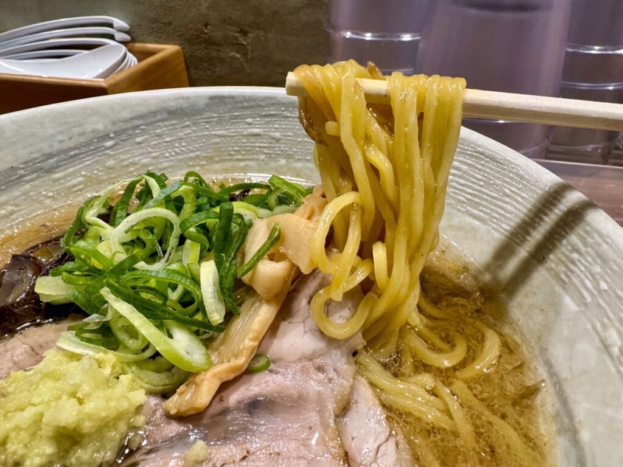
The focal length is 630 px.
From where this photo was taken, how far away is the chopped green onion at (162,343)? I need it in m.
Maybe 0.142 meters.

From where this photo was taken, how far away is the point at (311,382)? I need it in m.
Maybe 0.148 meters.

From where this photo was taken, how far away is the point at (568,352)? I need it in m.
Maybe 0.155 meters.

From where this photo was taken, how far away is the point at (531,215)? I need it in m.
Maybe 0.175 meters.

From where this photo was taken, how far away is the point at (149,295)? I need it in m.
Maybe 0.150 meters.

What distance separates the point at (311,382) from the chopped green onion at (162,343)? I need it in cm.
I'd say 3.5 centimeters.

